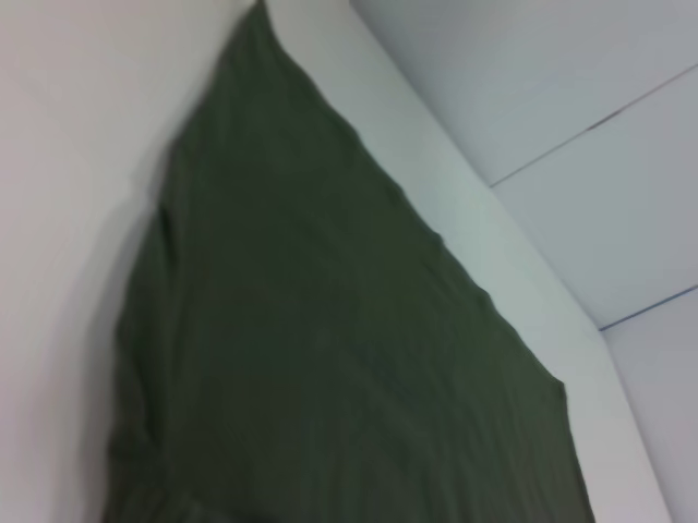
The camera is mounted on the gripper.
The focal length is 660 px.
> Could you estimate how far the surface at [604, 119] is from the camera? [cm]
85.8 cm
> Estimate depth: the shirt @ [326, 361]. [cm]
35.6 cm
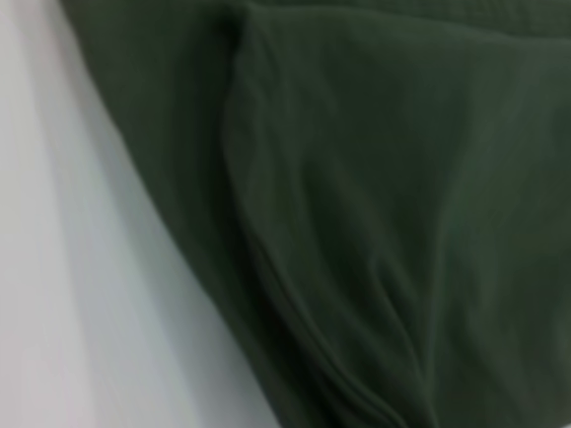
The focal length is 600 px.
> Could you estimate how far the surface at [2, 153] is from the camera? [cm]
19.5 cm
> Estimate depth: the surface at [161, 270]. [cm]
21.2 cm
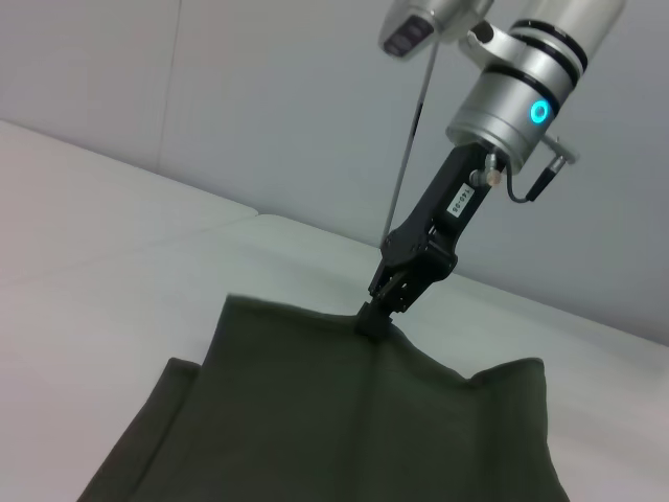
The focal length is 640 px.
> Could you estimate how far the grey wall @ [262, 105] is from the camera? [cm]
82.3 cm
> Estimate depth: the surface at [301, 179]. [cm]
83.4 cm
